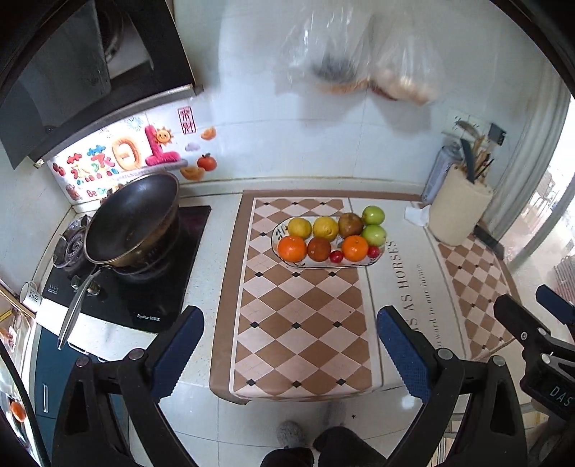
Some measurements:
(1) Sweeping the wok closer to the small red fruit located at (336,257): fingers go on which side of the wok, left or right, in the camera view? Answer in JSON.
Solution: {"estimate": "left"}
(2) With x growing to the right, is centre_x minus the wok's x less than zero? Answer in JSON.
Solution: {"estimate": "no"}
